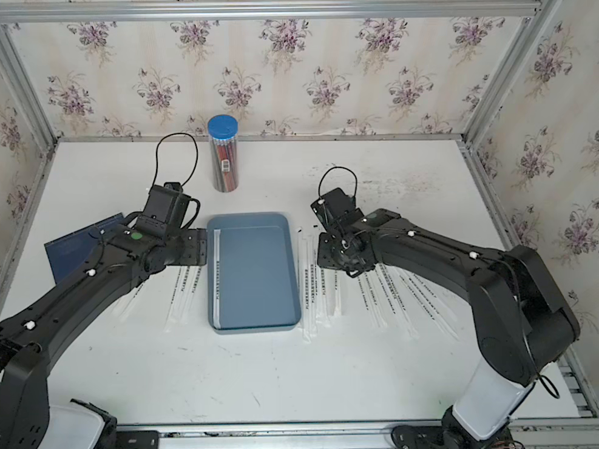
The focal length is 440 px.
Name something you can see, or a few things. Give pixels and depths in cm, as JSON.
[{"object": "pencil tube with blue lid", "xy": [223, 129], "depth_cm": 98.3}]
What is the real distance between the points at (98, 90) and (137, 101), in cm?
10.0
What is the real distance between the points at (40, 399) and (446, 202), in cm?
98.5
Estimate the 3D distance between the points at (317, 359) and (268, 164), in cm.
51.1
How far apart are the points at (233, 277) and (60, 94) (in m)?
0.66
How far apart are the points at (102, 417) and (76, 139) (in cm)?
81.5
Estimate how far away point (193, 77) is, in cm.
112.8
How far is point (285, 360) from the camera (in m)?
0.86
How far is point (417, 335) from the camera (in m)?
0.89
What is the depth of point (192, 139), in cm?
81.1
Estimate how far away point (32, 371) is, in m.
0.41
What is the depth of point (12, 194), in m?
1.10
